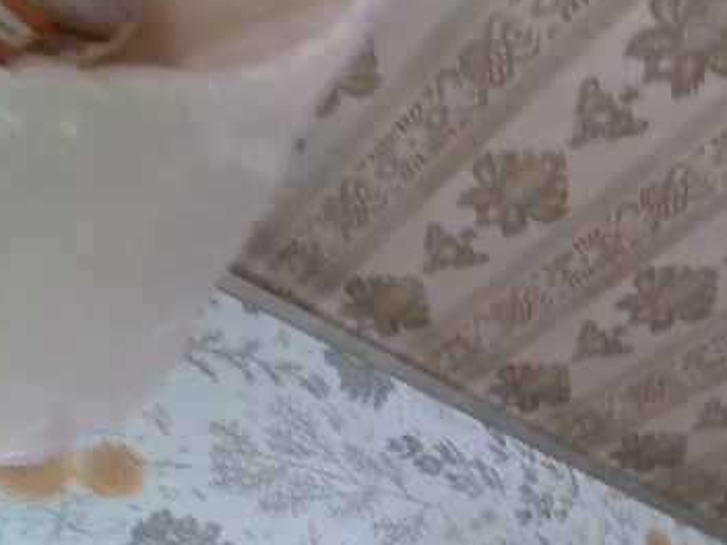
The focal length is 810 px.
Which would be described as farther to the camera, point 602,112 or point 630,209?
point 630,209

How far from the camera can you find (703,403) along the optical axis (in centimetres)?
61.7

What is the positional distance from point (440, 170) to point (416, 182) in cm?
1.8

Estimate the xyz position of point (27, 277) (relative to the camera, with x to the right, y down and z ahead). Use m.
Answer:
(-0.059, 0.001, 0.147)

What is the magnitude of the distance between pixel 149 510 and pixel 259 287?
0.183 m

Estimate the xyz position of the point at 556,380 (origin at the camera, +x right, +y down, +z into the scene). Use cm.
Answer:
(15.1, 8.5, 61.7)

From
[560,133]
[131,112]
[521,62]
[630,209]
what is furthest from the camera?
[630,209]

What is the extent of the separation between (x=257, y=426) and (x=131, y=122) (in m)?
0.366

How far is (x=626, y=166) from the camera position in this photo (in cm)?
46.6

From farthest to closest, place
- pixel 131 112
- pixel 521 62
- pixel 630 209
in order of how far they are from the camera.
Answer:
pixel 630 209, pixel 521 62, pixel 131 112

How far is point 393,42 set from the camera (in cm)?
43.1

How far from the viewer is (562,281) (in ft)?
1.766

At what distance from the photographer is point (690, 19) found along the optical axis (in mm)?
401

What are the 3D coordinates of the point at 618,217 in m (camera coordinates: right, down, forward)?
(0.158, -0.034, 0.495)

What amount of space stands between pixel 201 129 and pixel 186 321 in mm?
61

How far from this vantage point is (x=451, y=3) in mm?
411

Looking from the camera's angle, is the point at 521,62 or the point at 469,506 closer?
the point at 521,62

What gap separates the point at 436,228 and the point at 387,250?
4.0 centimetres

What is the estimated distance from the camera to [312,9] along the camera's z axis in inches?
7.54

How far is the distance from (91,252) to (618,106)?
1.170ft

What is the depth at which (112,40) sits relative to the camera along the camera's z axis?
0.980ft

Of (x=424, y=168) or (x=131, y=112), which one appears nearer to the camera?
(x=131, y=112)

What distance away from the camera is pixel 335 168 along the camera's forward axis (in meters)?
0.493
